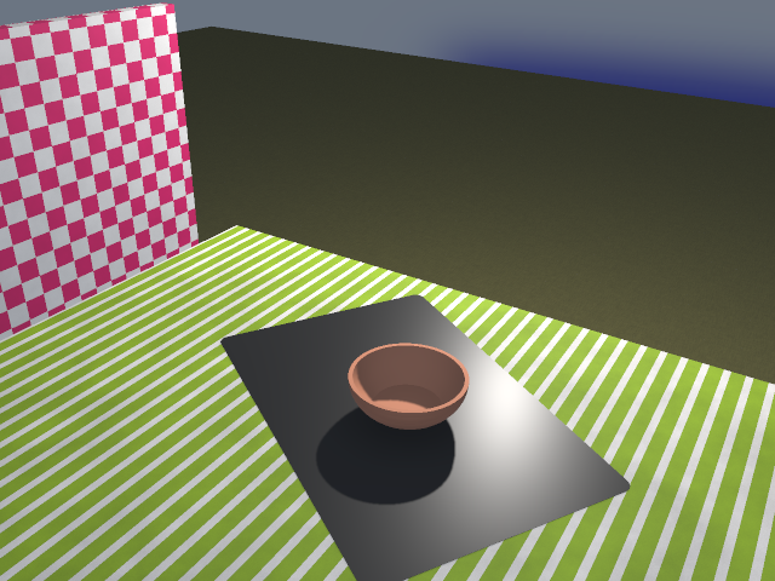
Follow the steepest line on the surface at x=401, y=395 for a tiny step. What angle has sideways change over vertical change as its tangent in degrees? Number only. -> 90
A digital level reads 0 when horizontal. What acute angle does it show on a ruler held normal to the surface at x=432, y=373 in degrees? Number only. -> 37
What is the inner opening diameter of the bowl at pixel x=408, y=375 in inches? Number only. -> 4.0
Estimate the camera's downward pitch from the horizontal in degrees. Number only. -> 28
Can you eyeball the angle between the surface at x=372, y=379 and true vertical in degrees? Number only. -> 40
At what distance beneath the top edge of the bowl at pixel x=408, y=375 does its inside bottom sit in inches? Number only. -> 1.3
